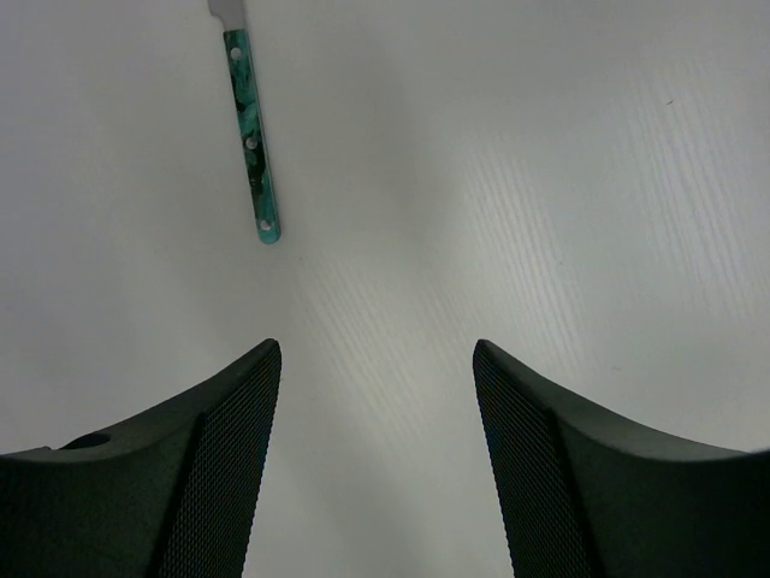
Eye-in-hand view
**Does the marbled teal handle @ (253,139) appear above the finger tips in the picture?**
yes

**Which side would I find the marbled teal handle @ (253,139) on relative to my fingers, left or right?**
left

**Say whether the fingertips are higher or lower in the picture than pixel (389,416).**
higher

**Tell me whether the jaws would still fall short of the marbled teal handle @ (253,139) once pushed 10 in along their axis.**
no

